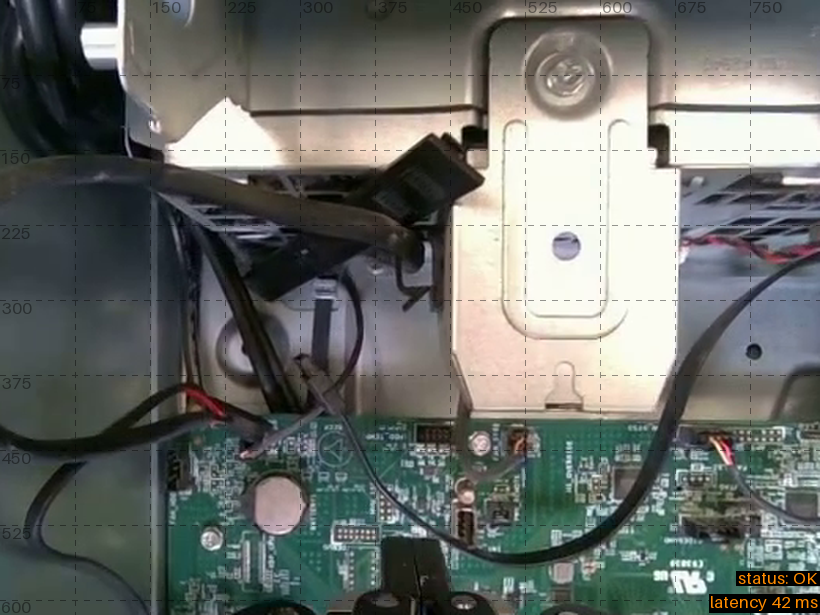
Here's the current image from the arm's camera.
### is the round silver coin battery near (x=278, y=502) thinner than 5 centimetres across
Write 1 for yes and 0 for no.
1

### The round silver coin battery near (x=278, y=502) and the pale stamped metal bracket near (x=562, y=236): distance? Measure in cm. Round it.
13 centimetres

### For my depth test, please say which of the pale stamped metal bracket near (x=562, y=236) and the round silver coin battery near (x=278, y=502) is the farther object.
the round silver coin battery

